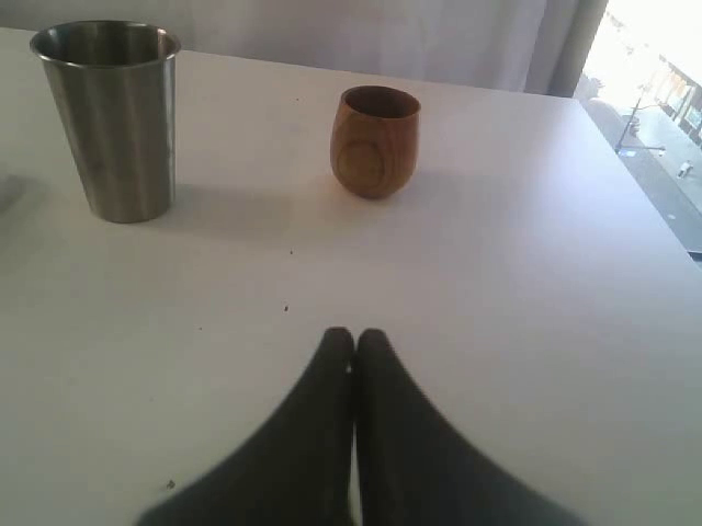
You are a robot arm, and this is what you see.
[request] Need depth of the point at (456, 72) from the camera. In cm, please. Just the number.
[reply] 75.7
[request] Range to the point at (523, 421) (cm)? Just the number.
[reply] 29.7
[request] In this picture, how far from the camera is the point at (312, 197) (cm)? Just the number.
[reply] 46.1
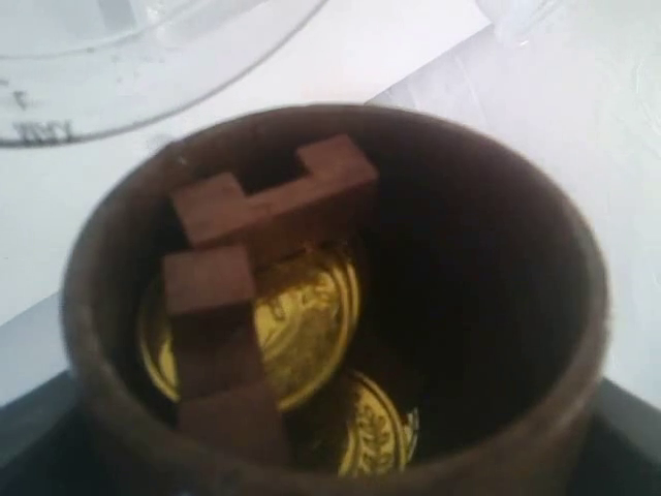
[request] Need depth of the point at (77, 316) from the camera. In cm, please. Just the number.
[reply] 6.9
[request] Range to the point at (606, 417) (cm)? Just the number.
[reply] 6.9
[request] In this picture, how far from the camera is the point at (103, 392) (cm)? Just the number.
[reply] 6.2
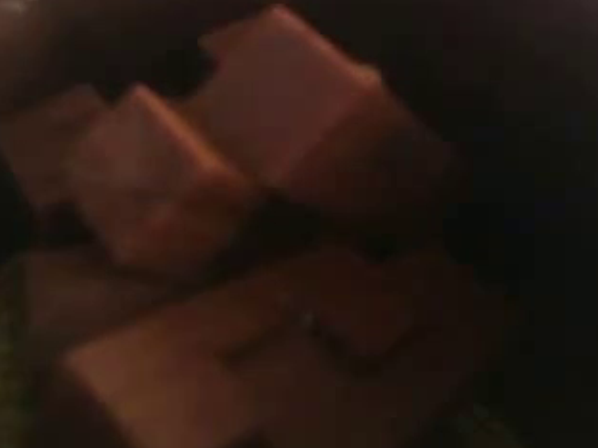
[request] Need depth of the point at (345, 357) from the camera. In cm, please. Just the number.
[reply] 8.5
[request] Range to the point at (353, 443) (cm)? Just the number.
[reply] 7.8
[request] In this picture, how far from the camera is the point at (137, 37) (cm)? Just the number.
[reply] 10.2
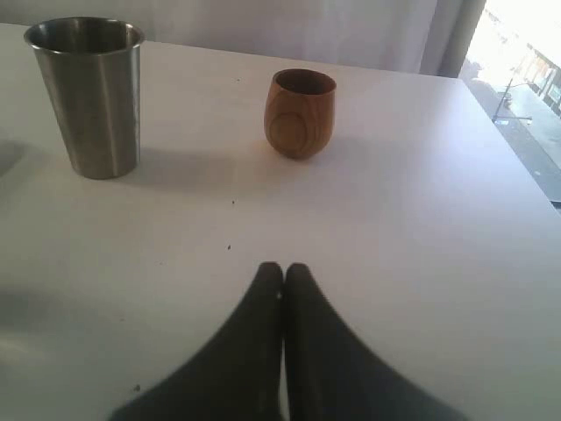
[request] Need depth of the point at (100, 211) from the camera. In cm, please. Just the number.
[reply] 36.4
[request] Range to the point at (219, 156) (cm)? Just the number.
[reply] 45.6
[request] In this picture, how far from the camera is the point at (469, 32) (cm)? Just the number.
[reply] 77.3
